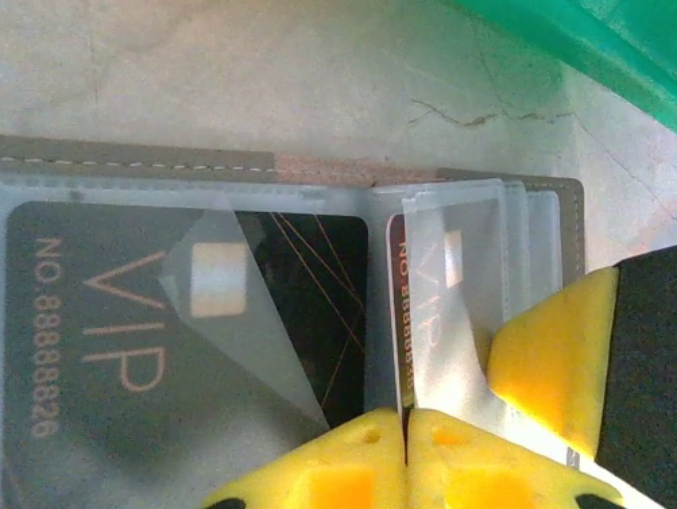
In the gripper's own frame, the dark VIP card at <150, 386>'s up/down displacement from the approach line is 2 cm up.
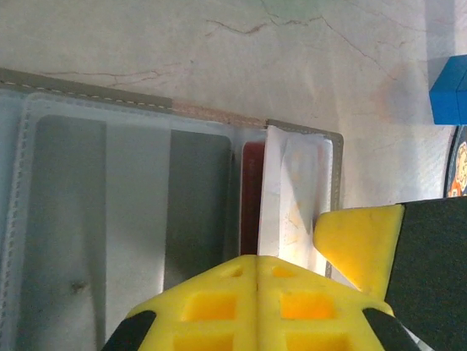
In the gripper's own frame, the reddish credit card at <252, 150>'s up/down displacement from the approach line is 2 cm up.
